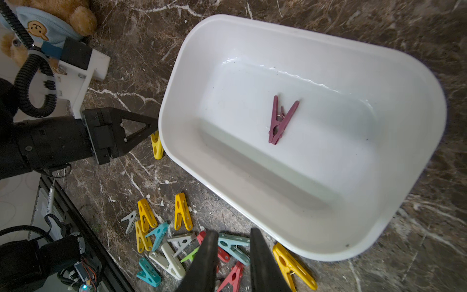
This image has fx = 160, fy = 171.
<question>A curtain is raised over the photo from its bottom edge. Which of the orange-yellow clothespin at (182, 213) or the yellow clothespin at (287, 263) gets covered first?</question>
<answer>the yellow clothespin</answer>
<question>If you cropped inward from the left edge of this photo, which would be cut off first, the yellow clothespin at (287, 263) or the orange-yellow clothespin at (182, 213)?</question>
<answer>the orange-yellow clothespin</answer>
